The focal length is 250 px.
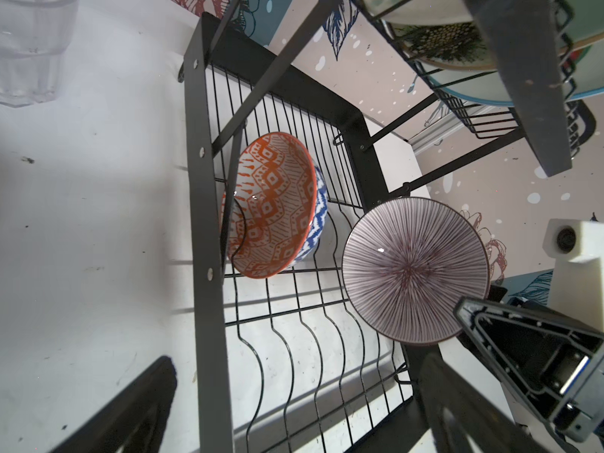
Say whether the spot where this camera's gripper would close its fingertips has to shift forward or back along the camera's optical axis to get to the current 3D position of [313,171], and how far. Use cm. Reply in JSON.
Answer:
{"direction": "forward", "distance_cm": 8.9}

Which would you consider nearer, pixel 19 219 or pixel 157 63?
pixel 19 219

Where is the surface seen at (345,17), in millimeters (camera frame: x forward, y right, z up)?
(446, 76, 348)

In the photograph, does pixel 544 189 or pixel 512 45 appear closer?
pixel 512 45

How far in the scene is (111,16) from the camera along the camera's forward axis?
0.259m

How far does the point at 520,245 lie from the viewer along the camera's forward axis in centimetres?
62.5

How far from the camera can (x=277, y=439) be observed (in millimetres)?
222

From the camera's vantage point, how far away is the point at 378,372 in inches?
13.16

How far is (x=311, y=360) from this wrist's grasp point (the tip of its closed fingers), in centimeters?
19.6

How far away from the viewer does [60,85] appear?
0.673 feet

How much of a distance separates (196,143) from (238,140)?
0.061 m

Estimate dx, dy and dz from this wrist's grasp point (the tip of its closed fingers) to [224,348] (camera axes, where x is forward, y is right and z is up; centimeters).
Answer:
(5.6, -4.3, -1.9)

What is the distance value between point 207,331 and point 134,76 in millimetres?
249

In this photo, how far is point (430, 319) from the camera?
8.45 inches

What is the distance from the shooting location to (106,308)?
0.179 meters

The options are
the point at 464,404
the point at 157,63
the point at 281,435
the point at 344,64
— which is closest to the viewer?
the point at 464,404

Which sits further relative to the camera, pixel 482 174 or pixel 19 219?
pixel 482 174

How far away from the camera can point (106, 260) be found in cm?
18.8

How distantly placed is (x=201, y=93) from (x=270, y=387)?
253 millimetres

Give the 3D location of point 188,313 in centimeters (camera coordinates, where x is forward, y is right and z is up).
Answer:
(21.4, -9.5, -6.8)

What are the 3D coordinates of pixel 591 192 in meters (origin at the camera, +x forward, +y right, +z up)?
(0.541, 0.601, 0.066)

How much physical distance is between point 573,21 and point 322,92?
0.987ft

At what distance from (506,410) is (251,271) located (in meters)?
0.672

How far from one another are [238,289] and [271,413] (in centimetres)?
10.6

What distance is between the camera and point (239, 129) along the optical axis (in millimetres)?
180

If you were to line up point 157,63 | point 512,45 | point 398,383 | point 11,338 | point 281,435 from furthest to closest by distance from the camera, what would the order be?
point 398,383, point 157,63, point 281,435, point 11,338, point 512,45

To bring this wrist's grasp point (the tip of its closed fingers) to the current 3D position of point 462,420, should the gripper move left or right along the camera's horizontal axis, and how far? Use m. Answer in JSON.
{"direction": "right", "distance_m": 0.046}
